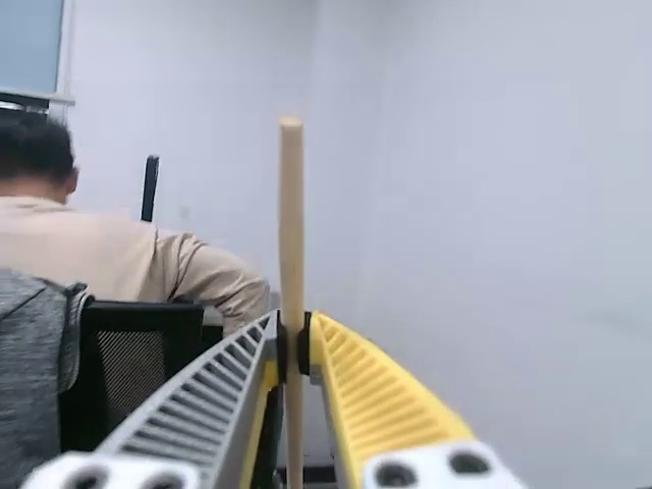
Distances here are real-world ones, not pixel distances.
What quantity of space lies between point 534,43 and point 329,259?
1003 mm

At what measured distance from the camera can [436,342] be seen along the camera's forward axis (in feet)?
4.108

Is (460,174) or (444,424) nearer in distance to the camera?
(444,424)

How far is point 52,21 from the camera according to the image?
1.955m

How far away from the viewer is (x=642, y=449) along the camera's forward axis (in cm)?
76.0

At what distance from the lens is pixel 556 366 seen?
3.008ft

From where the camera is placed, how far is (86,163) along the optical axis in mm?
1999

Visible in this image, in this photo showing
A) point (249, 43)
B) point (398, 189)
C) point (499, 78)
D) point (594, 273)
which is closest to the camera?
point (594, 273)

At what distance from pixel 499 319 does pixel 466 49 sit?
687 millimetres

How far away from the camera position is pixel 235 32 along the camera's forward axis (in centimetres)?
198.3

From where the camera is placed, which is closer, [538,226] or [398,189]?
[538,226]

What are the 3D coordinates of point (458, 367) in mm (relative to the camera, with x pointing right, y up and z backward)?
(362, -324, -1171)

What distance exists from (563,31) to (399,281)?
0.773m

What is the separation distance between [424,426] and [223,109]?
80.56 inches

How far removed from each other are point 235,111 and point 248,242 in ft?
1.864

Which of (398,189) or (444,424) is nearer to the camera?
(444,424)

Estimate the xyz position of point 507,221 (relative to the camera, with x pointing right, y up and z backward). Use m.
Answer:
(0.431, 0.038, -1.040)

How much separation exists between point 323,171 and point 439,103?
23.57 inches

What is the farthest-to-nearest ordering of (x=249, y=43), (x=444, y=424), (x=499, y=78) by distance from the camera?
(x=249, y=43)
(x=499, y=78)
(x=444, y=424)

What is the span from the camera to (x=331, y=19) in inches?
70.05

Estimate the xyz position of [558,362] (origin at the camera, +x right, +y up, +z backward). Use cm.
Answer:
(47.8, -24.3, -91.3)

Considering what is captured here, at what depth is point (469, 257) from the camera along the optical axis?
1.148 m

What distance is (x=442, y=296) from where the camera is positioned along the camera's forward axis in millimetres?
1236
